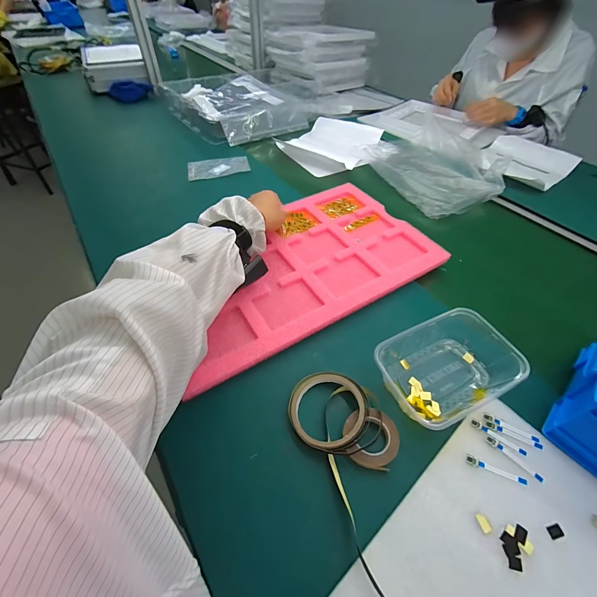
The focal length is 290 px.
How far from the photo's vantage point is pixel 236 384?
1.232ft

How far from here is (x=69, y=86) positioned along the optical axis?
3.921 ft

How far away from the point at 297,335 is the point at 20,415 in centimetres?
29.2

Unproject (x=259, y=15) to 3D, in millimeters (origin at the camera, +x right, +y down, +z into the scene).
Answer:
(-157, -1124, 1157)

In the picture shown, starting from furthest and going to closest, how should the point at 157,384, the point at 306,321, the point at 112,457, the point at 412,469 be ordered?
the point at 306,321 > the point at 412,469 > the point at 157,384 > the point at 112,457

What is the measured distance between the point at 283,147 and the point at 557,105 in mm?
913

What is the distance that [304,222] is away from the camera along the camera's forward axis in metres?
0.585

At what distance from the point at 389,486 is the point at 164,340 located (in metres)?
0.279

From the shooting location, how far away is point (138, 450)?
0.219 m

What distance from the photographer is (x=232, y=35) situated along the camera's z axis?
4.584 feet

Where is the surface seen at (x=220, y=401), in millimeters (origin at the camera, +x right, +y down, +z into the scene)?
(-98, 129, 363)

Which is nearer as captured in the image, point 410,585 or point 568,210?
point 410,585

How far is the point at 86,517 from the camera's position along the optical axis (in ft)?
0.560

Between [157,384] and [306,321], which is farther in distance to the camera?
[306,321]

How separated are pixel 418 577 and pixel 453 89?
129.9 centimetres

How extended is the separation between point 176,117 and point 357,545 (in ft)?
3.808

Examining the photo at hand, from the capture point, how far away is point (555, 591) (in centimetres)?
25.5

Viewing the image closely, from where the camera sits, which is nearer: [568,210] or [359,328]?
[359,328]

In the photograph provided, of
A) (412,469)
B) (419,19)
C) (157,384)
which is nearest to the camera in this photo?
(157,384)

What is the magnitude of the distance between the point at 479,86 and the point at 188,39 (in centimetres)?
174.2

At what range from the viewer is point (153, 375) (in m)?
0.236

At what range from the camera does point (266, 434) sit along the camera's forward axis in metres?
0.343

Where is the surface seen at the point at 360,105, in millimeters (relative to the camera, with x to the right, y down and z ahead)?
(228, -708, 1070)
